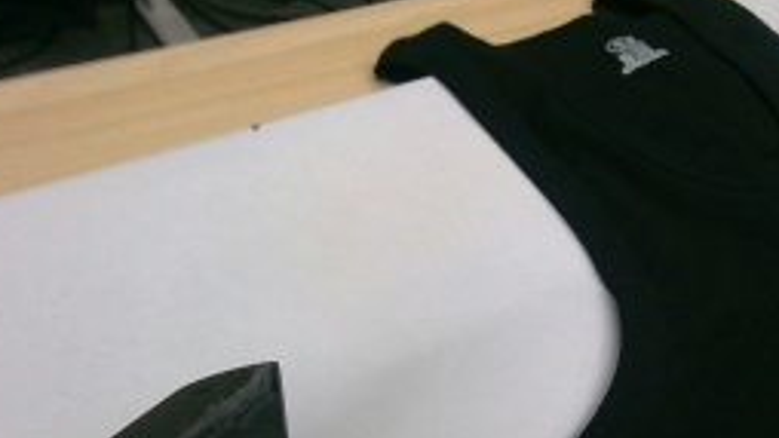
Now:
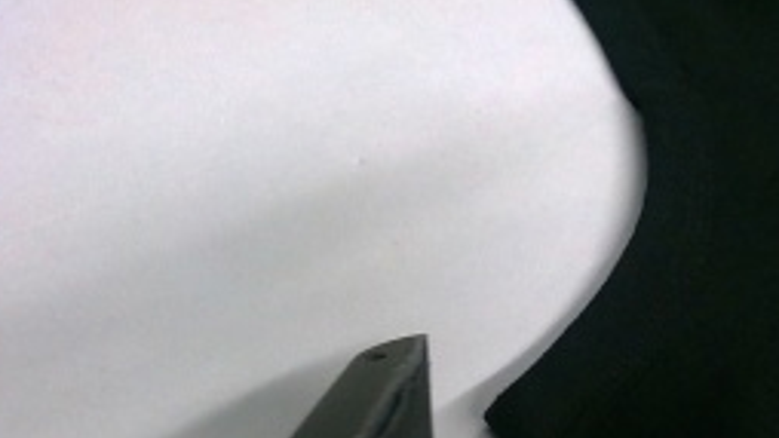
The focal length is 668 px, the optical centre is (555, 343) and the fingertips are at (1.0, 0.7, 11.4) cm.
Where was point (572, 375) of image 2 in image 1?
out of view
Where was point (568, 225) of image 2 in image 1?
[566, 385]
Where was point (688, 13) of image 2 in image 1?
[649, 226]
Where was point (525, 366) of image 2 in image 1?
out of view
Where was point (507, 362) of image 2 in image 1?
out of view
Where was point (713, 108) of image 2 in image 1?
[667, 292]
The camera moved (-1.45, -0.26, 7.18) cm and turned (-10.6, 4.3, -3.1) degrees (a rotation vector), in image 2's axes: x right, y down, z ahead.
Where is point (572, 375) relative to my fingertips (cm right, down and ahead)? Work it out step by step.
Same point in image 1: out of view, so can't triangulate
Depth ~ 12.3 cm
Right of the camera = (x - centre x) * depth / focal length = (572 - 555) * 12.3 / 668 = 0.3 cm
Down from the camera = (y - centre y) * depth / focal length = (375 - 343) * 12.3 / 668 = 0.6 cm
From the fingertips = (right, down, depth) - fingertips = (0.3, 0.6, 12.3) - (1.0, 0.7, 11.4) = (-0.7, -0.1, 0.9) cm
Between the fingers? maybe
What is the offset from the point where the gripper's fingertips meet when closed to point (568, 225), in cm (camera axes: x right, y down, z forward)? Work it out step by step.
Same point in image 1: (566, 385)
Lens distortion: small
Without the rotation = (566, 385) rotated by (10.6, -4.3, 3.1) degrees = (517, 260)
Parallax in x = 517 - 568 = -51 px
Pixels from centre = 517 - 555 = -38 px
Depth = (focal length * move right - pixels from centre * move ahead) / parallax = (668 * (-1.45) - (-38) * 7.18) / (-51) = (-968.6 - (-272.84)) / (-51) = -695.76 / (-51) = 13.6 cm
Right of the camera = (x - centre x) * depth / focal length = (568 - 555) * 13.6 / 668 = 0.3 cm
Down from the camera = (y - centre y) * depth / focal length = (225 - 343) * 13.6 / 668 = -2.4 cm
From the fingertips = (right, down, depth) - fingertips = (0.3, -2.4, 13.6) - (1.0, 0.7, 11.4) = (-0.7, -3.1, 2.2) cm
Between the fingers? no
